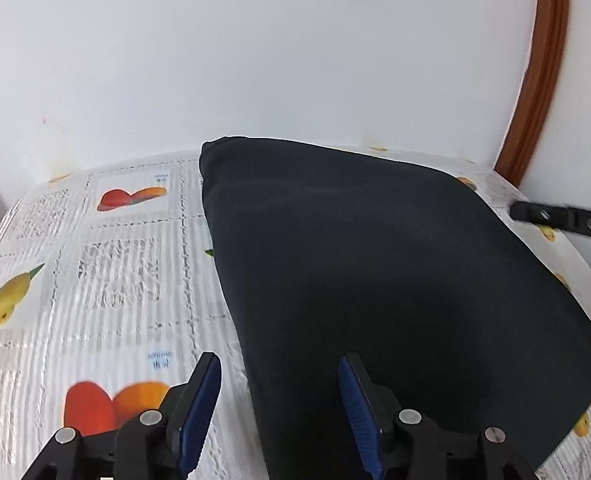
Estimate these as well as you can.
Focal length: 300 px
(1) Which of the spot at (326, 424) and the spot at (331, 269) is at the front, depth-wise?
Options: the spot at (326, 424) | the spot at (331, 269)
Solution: the spot at (326, 424)
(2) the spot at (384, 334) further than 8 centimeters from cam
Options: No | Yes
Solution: Yes
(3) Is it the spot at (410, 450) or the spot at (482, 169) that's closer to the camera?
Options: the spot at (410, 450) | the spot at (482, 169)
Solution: the spot at (410, 450)
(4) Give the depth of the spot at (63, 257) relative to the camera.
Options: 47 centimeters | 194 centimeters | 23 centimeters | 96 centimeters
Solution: 23 centimeters
